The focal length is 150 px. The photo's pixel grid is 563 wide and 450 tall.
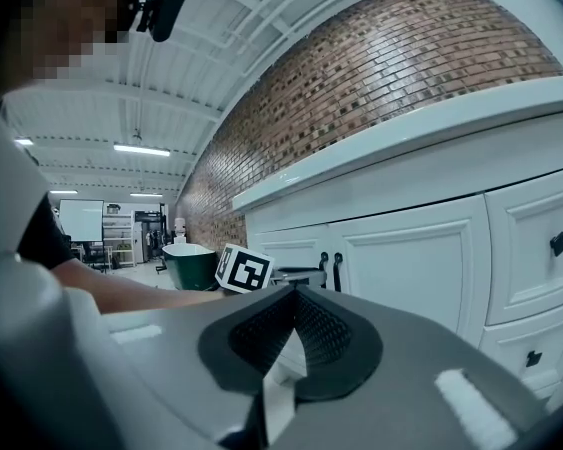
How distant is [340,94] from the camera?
665 millimetres

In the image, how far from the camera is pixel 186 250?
2525 millimetres

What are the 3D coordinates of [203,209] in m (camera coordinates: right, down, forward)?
(-1.415, -0.263, 2.595)

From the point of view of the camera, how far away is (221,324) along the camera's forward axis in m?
0.063

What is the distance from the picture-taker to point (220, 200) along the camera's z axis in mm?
1959

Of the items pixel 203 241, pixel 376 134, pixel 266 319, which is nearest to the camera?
pixel 266 319

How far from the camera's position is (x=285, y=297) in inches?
3.87

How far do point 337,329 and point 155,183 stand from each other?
5615 millimetres

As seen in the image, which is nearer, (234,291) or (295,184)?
(234,291)

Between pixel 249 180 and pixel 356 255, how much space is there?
1317 millimetres

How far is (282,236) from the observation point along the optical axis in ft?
1.399

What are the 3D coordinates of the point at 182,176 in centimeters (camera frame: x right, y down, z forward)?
(-309.8, -144.3, 415.1)

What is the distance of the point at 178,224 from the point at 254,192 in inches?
156.46

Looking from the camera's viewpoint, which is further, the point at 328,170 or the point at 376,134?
the point at 328,170

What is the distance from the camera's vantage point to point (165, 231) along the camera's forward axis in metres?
3.659

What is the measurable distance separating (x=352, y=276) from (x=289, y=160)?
0.922 m

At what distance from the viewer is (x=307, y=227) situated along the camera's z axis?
1.183ft

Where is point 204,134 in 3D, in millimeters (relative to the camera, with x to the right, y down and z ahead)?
(-1628, -1826, 2654)

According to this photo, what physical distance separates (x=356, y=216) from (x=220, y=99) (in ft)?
9.212

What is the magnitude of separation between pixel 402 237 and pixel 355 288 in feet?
0.436

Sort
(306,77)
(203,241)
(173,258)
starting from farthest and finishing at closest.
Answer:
(203,241) > (173,258) > (306,77)

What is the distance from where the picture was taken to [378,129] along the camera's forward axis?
18.7 centimetres

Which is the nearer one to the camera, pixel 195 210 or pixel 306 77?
pixel 306 77
